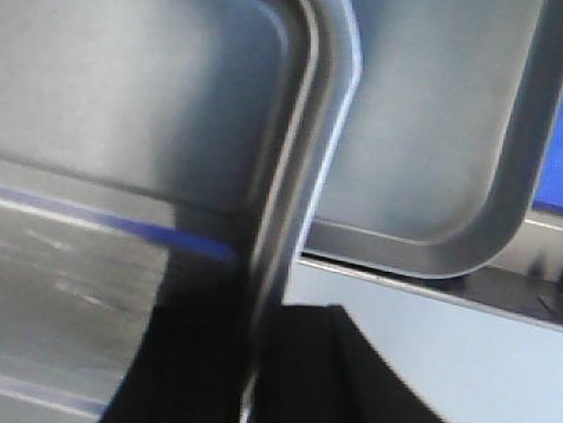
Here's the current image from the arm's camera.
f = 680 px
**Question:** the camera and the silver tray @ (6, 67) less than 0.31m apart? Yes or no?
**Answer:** Yes.

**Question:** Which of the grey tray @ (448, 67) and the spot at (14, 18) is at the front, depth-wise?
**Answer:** The spot at (14, 18).

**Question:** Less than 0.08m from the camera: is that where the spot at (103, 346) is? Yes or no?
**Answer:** No.

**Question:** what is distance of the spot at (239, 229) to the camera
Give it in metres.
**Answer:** 0.124m.

